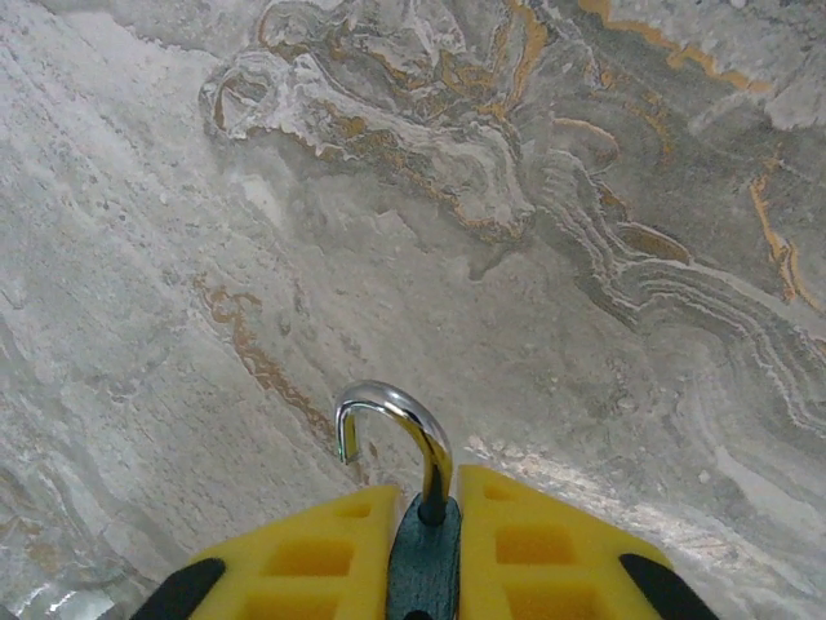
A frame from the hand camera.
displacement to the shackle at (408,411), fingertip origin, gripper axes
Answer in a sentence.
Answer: It needs 0.002 m to the left, 0.024 m up and 0.005 m back.
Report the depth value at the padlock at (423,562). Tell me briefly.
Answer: Depth: 0.072 m.
